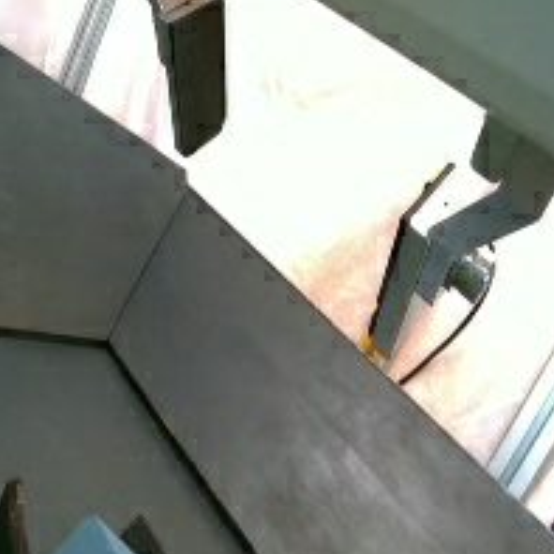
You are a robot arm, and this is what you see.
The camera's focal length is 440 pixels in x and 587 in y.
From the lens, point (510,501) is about 40.2cm away.
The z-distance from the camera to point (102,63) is 89.0cm.
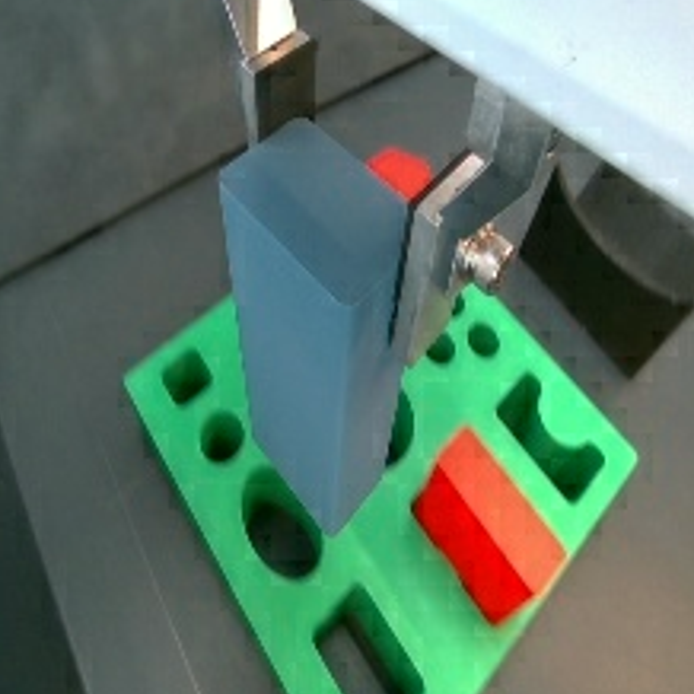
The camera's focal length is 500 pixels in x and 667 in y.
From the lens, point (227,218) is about 14.1cm away.
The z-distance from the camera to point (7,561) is 26.6cm.
